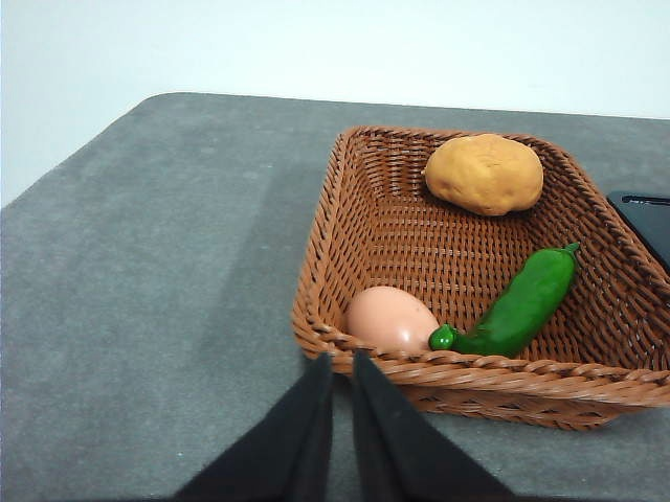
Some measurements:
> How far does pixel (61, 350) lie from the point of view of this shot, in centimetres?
Close to 27.5 centimetres.
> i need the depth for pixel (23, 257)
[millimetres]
347 millimetres from the camera.
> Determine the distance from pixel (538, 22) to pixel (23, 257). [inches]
~26.1 inches
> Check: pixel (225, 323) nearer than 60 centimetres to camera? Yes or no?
Yes.
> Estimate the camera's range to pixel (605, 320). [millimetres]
Looks like 272 millimetres.
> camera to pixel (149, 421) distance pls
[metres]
That's 0.239 metres.
